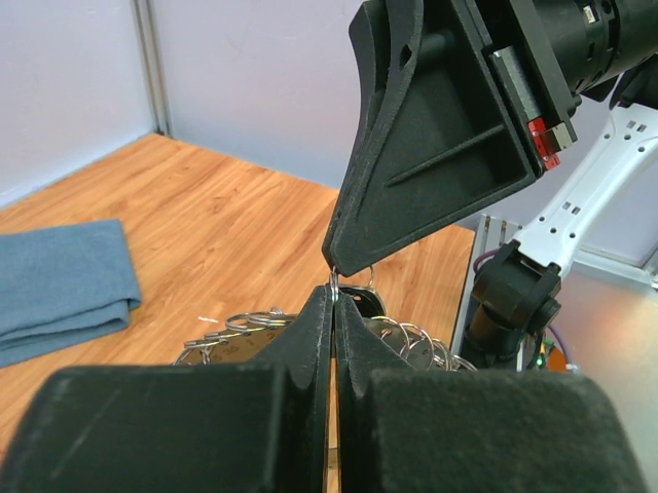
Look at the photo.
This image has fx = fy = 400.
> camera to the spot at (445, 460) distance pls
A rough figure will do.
approximately 3 centimeters
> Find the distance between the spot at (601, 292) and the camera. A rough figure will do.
approximately 64 centimeters
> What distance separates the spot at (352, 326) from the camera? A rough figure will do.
approximately 10 centimeters
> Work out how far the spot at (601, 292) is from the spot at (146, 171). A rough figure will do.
approximately 82 centimeters
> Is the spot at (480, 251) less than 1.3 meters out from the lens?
yes
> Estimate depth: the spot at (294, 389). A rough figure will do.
approximately 4 centimeters
